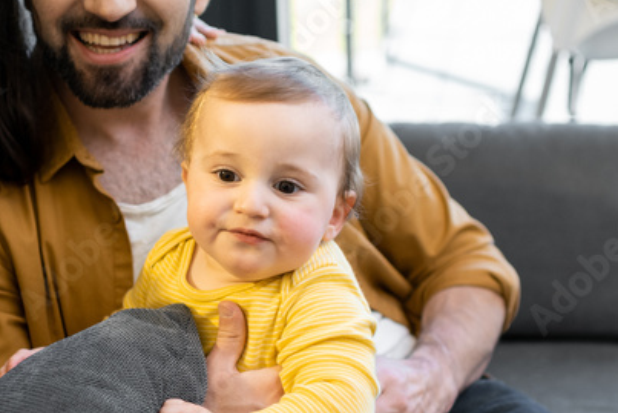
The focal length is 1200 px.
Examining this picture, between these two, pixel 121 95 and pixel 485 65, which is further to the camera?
pixel 485 65

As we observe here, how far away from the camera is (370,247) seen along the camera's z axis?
1749mm

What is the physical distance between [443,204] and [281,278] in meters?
0.57

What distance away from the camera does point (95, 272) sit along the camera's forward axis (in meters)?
1.58

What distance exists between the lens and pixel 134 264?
1585mm

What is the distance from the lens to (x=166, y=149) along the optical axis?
1.72 metres

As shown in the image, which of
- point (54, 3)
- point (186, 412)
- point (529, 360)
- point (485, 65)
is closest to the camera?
point (186, 412)

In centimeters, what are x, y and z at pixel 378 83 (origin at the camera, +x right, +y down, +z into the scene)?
(20, -36, 350)

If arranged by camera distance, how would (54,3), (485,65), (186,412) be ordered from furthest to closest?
(485,65), (54,3), (186,412)

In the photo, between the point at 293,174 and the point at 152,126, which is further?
the point at 152,126

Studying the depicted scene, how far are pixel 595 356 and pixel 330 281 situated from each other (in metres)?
0.82

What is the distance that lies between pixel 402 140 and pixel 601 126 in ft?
1.15

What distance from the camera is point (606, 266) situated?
6.68ft

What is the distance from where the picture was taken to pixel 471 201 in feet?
6.74

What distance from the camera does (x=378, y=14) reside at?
11.0 feet

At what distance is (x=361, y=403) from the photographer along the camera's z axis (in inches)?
49.2

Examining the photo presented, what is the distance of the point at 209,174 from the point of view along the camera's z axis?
4.28ft

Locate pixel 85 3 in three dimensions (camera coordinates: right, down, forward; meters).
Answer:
(-0.29, -0.27, 1.57)

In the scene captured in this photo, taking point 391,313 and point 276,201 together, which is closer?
point 276,201

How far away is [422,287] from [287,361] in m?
0.57

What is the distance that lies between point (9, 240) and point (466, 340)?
2.08 ft

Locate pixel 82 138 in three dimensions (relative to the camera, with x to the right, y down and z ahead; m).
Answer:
(-0.32, -0.10, 1.68)

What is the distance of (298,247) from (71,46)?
499 mm
